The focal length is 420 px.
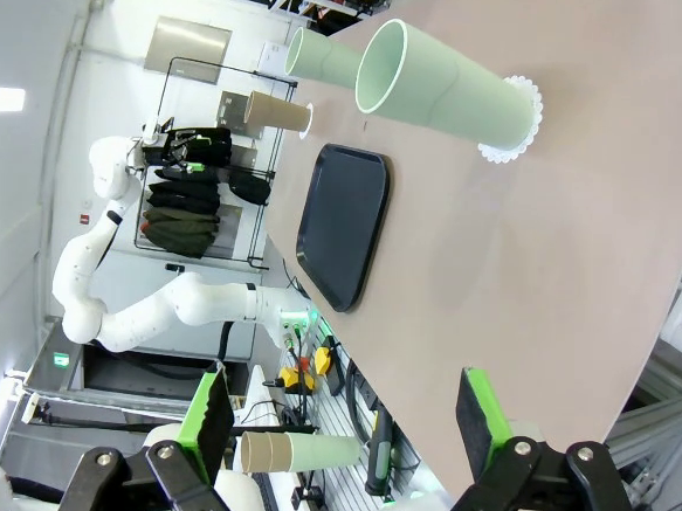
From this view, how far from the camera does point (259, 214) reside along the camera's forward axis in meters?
4.72

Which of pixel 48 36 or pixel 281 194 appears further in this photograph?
pixel 48 36

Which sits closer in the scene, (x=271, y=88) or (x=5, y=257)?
(x=5, y=257)

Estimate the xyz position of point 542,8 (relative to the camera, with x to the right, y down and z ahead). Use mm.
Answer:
(215, -263, 363)

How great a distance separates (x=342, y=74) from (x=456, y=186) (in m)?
0.32

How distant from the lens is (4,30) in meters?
1.90

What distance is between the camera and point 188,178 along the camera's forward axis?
13.584ft

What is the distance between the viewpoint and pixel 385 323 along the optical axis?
582 mm

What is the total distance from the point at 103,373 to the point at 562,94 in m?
5.78

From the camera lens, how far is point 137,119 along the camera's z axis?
3.96m

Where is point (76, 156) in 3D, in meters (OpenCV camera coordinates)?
(-2.788, -1.065, 3.806)

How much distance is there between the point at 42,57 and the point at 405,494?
4.00 m

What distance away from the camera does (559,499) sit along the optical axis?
0.09m

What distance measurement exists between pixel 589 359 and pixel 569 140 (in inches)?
7.45

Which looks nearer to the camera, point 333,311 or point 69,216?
point 333,311

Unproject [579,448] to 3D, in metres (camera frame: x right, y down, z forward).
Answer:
(0.062, 0.049, 0.089)

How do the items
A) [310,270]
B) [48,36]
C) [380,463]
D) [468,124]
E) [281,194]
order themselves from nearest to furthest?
[468,124] < [380,463] < [310,270] < [281,194] < [48,36]

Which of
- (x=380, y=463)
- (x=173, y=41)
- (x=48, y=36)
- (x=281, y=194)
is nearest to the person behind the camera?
(x=380, y=463)

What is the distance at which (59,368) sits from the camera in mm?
3727

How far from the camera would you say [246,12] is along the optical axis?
4.05 meters

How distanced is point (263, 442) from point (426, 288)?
20.15 inches

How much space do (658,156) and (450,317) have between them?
27.8 cm

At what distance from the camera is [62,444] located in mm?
2714
